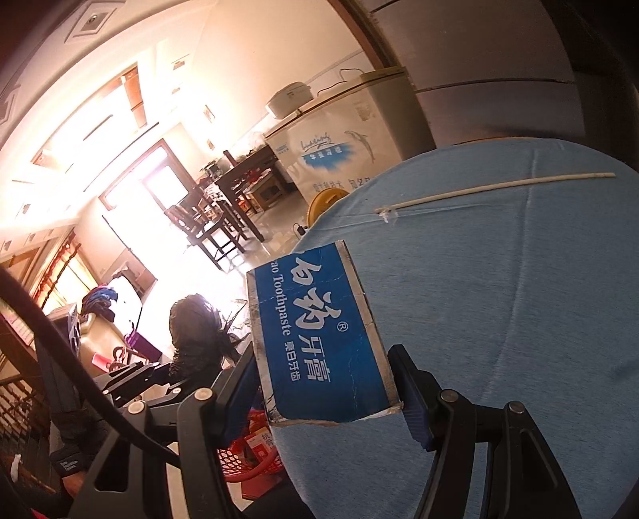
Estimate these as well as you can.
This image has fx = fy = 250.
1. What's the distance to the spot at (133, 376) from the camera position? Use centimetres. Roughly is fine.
It's 16 cm away.
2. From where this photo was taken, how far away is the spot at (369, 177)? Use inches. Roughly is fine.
It's about 45 in away.
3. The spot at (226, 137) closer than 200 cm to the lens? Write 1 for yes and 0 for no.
0
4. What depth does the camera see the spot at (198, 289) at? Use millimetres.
The depth is 2456 mm.
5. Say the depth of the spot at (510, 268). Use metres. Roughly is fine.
The spot at (510, 268) sits about 0.21 m away.
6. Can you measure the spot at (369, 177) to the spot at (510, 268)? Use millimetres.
Looks like 1072 mm.
